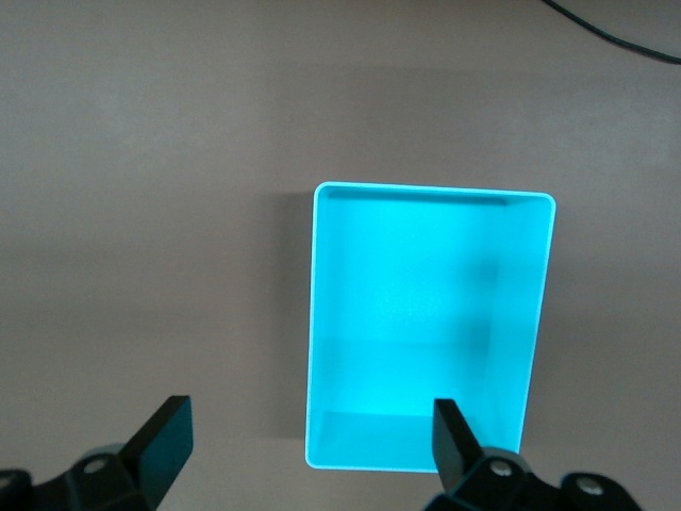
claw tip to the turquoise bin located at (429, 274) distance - 369 millimetres
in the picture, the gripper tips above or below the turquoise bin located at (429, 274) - below
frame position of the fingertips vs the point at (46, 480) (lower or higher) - higher
